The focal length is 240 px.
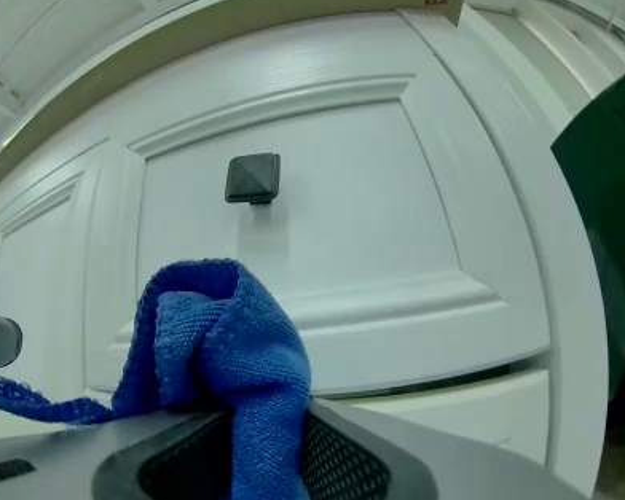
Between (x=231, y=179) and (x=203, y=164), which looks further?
(x=203, y=164)

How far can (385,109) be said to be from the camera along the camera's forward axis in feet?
0.502

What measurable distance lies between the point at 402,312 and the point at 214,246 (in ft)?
0.353

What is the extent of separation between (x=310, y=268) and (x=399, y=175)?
7.4cm

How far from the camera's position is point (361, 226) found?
0.427ft

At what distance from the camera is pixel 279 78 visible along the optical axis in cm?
16.3

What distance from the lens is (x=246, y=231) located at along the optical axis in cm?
13.5

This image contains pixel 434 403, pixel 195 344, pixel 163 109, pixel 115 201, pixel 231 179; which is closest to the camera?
pixel 195 344

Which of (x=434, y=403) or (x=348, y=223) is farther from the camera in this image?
(x=348, y=223)

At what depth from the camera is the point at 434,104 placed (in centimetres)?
14.9

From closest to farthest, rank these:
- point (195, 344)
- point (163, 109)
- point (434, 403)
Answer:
point (195, 344)
point (434, 403)
point (163, 109)

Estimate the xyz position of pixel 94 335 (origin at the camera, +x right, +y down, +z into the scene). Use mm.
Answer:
(-144, 54, 114)

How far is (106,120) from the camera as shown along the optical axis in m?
0.186

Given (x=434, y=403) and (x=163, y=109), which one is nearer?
(x=434, y=403)

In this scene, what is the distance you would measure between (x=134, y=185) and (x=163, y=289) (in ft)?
0.366

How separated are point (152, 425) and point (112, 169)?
0.657ft

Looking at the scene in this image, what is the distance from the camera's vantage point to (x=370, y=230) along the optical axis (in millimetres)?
129

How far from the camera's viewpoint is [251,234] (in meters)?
0.134

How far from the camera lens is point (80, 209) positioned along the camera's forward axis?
150 millimetres

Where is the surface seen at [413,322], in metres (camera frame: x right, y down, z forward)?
(0.048, 0.033, 0.107)

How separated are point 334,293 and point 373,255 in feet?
0.094

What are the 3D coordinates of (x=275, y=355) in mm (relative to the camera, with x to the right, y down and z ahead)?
(-13, 40, 85)

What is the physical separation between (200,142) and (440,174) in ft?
0.522
